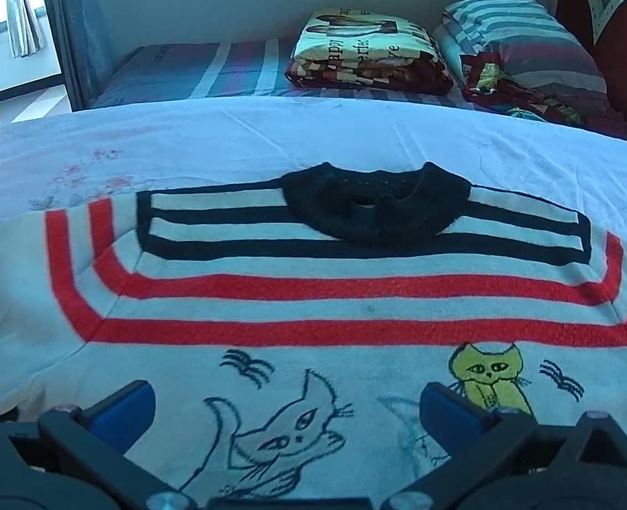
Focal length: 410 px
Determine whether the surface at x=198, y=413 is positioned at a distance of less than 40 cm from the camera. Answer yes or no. Yes
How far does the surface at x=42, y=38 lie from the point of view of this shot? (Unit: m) 2.665
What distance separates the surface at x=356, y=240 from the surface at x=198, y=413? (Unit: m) 0.168
